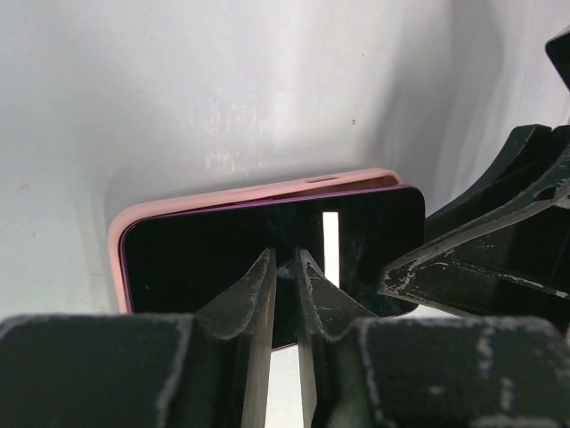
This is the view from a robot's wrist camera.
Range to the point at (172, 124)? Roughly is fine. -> Looks like 137 millimeters.
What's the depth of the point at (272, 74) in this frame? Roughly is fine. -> Around 152 millimeters.
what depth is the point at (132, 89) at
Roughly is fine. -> Roughly 127 millimeters from the viewpoint.
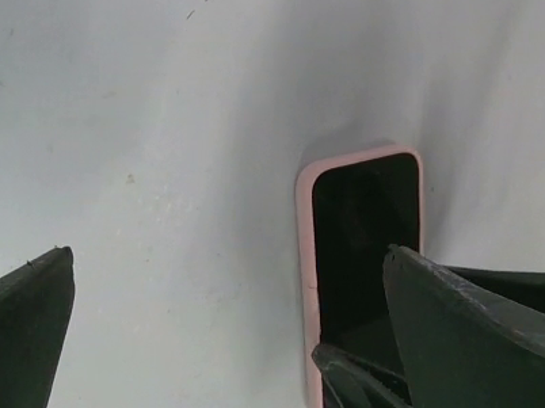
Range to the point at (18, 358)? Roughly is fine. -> Looks like 107 millimeters.
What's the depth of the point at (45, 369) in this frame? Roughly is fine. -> Around 122 millimeters.
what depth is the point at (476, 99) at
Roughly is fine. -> Roughly 316 millimeters from the viewpoint.
